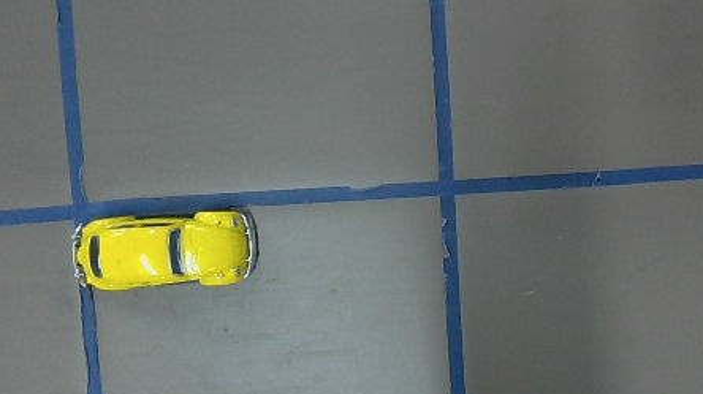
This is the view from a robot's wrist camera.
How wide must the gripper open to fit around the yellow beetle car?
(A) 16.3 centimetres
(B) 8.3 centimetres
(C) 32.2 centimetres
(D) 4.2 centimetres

D

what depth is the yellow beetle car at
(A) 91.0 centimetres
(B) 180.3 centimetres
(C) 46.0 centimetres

C

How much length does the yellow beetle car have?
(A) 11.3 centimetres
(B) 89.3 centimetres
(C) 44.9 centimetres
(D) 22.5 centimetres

A

